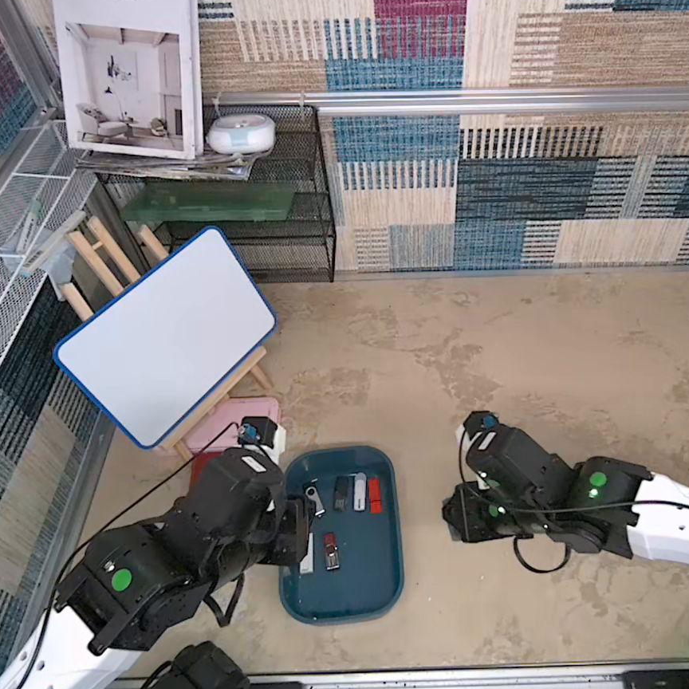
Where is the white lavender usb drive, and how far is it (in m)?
(360, 484), 0.939 m
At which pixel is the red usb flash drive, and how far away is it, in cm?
(377, 505), 91.1 cm
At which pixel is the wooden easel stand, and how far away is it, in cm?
(119, 266), 83.8 cm
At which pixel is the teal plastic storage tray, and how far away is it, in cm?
(368, 586), 83.7 cm
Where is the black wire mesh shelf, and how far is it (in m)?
(279, 225), 1.171 m
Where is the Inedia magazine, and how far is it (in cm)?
(126, 1), 77.5 cm
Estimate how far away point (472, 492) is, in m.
0.691
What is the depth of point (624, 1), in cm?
86.1
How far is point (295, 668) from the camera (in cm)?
78.3
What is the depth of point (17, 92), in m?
0.885
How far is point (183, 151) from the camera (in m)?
0.844
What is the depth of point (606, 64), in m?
0.943
